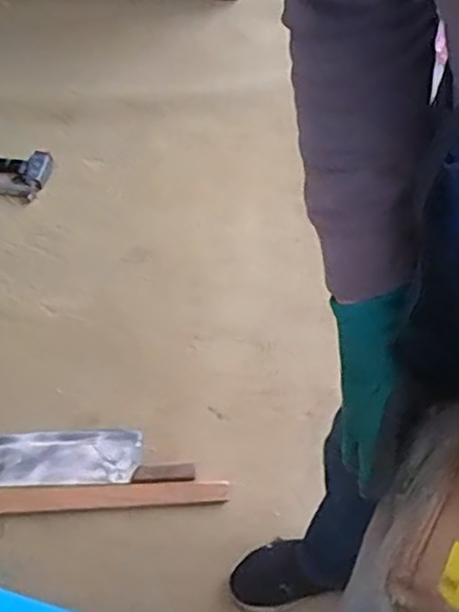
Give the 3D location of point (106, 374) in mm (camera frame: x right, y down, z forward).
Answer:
(-256, 142, 1352)

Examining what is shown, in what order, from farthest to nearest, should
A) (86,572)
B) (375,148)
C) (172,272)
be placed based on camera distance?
(172,272) → (86,572) → (375,148)

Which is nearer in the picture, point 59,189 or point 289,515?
point 289,515

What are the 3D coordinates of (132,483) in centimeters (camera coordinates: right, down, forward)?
(-18.2, 33.4, 122.5)

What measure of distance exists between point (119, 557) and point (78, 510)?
0.117 m

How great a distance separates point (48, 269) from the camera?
4.816 feet

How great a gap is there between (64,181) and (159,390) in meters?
0.615

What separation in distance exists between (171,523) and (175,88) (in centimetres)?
120.9

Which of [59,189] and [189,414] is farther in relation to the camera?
[59,189]

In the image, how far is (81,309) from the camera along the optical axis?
1428 mm

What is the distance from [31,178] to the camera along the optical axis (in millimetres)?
1588

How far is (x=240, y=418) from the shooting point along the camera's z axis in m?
1.285

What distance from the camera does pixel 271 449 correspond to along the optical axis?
1.252 meters

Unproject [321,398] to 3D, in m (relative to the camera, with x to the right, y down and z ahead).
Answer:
(0.181, 0.182, 1.279)

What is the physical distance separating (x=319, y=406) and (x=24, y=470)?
1.894 feet

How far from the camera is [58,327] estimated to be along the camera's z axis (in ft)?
4.609

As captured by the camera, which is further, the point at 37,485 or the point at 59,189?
the point at 59,189

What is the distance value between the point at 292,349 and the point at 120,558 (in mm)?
514

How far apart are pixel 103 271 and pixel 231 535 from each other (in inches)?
25.64

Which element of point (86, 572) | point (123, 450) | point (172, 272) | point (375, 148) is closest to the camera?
point (375, 148)

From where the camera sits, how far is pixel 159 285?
145.2 centimetres

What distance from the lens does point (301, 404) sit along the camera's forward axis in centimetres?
128.0

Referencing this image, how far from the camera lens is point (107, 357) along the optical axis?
1.372 m
